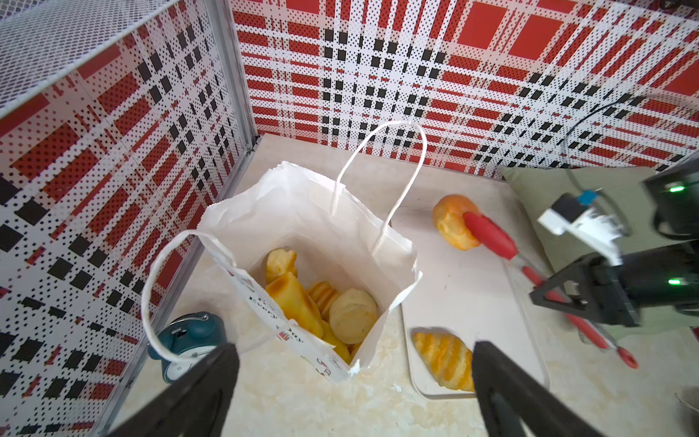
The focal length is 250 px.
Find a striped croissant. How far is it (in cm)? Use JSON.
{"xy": [445, 354], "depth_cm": 41.8}
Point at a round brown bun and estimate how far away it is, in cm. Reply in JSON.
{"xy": [450, 210], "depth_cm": 40.3}
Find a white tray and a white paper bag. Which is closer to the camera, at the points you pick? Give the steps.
White tray: at (462, 299), depth ~ 52.3 cm
White paper bag: at (353, 252), depth ~ 36.9 cm
Depths: 36.9 < 52.3
Closer: white paper bag
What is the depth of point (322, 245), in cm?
41.6
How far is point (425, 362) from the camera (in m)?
0.439
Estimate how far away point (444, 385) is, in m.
0.407
